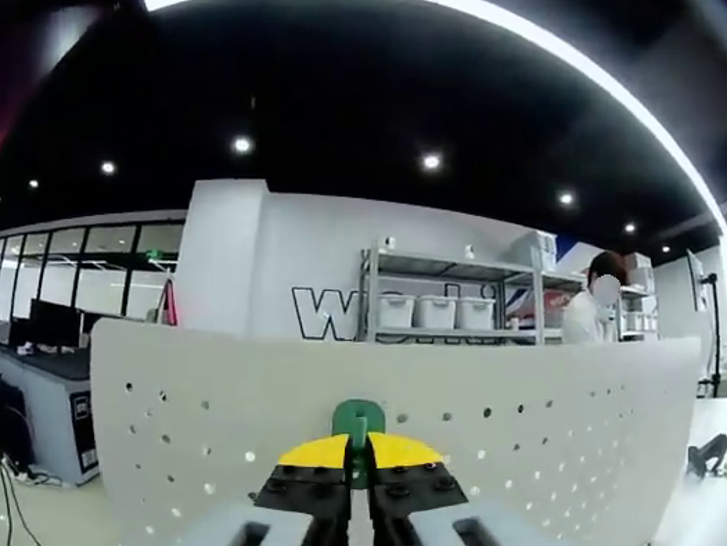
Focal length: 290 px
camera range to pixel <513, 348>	0.15 m
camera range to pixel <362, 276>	2.70 m
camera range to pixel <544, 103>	1.86 m
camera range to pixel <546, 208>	3.28 m
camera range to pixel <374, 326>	2.00 m
